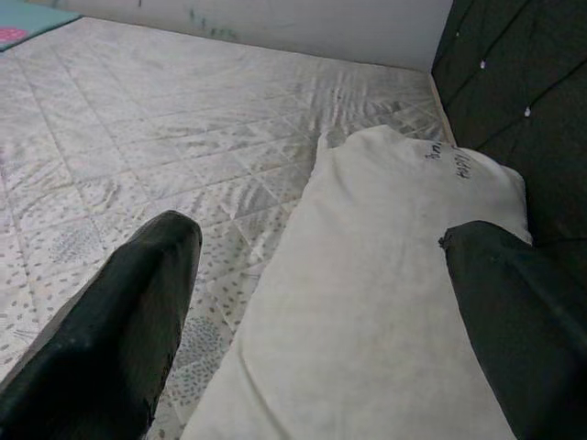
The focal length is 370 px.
please estimate depth for the surface at column 471, row 327
Answer in millimeters. A rough figure will do.
around 90 mm
What's the depth of the surface at column 75, row 222 in this frame in millimeters? A rough figure will do.
around 571 mm
What's the depth of the surface at column 220, row 24 in this frame in millimeters? A rough figure will do.
around 1265 mm
Distance from the surface at column 152, row 266 to the surface at column 228, row 36 in millimeters? A rough figure will do.
around 1384 mm
